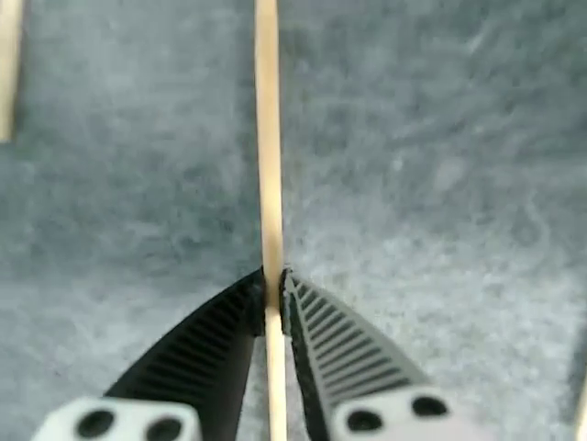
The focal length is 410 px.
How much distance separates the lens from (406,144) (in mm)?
109

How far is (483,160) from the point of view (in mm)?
109

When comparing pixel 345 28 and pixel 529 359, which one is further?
pixel 529 359

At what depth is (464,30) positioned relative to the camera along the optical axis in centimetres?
9.8

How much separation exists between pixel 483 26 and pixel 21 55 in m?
0.117

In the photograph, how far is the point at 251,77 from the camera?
0.106 metres

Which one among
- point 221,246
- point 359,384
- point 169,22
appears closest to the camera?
point 359,384

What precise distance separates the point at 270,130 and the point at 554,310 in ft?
0.322

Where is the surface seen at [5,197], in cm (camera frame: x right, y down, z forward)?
(-8.6, -0.6, 12.3)

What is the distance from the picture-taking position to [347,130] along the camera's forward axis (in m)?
0.109

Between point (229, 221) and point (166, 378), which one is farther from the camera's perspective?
point (229, 221)

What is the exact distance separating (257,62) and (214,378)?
7.5cm

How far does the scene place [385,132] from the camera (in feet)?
0.355

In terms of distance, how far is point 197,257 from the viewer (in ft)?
0.411

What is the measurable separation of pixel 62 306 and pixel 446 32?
0.137m

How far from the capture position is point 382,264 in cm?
12.1

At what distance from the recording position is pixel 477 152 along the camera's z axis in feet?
0.356

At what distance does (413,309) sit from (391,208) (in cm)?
3.3

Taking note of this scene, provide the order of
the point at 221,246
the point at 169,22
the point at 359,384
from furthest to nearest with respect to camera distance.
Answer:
the point at 221,246 → the point at 169,22 → the point at 359,384

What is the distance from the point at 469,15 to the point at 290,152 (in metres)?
0.053

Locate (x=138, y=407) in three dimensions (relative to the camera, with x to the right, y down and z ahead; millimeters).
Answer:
(-28, 34, 74)

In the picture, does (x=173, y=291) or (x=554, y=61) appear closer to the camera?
(x=554, y=61)

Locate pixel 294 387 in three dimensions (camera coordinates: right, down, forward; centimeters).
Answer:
(0.0, 5.6, 13.9)
